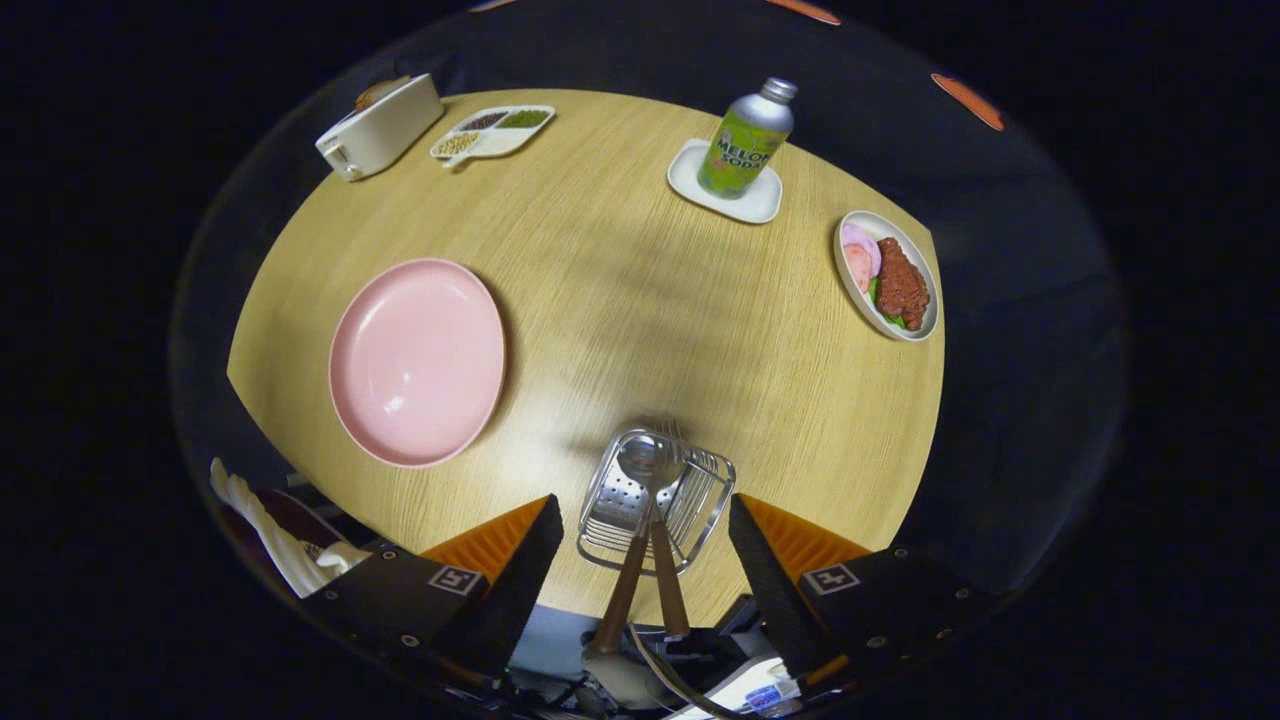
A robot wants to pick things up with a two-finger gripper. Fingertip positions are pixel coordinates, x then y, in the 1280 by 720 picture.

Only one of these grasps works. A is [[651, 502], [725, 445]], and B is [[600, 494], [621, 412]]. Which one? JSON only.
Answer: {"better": "A", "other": "slips"}

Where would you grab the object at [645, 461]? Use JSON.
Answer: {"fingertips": [[649, 503], [671, 422]]}

